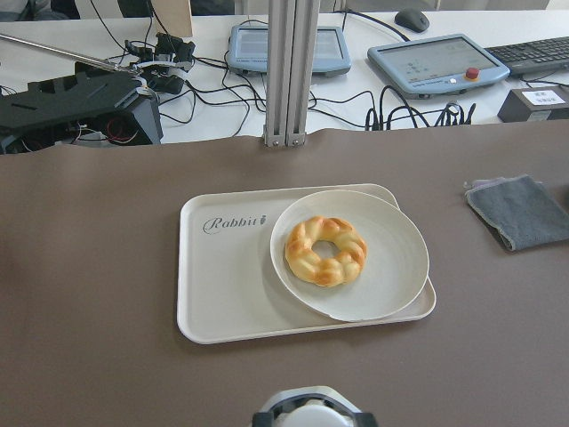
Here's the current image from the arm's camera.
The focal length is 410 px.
At what distance from the camera does the surface at x=113, y=267 appear? Answer in a sentence.
That's 513 millimeters.
Could you tell me how far apart the surface at x=72, y=341 and the tray @ x=228, y=284 really are? Tell me briefly.
Around 179 millimeters.
Please give distance of the surface at x=82, y=46 from the surface at x=7, y=144. Tell me briefly.
Somewhere around 519 millimeters.
How much distance separates the camera from the tray @ x=228, y=284? Tell me briefly.
Depth: 505 millimeters.
